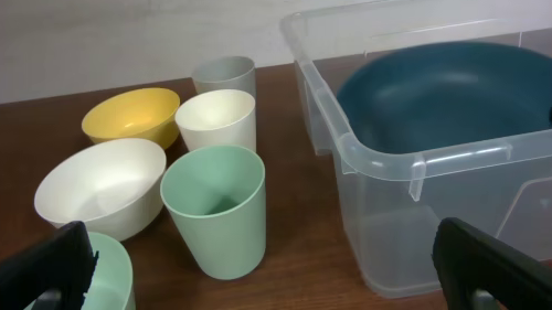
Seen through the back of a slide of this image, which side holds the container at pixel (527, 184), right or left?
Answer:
Left
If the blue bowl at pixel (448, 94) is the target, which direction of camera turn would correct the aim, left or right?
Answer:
Right
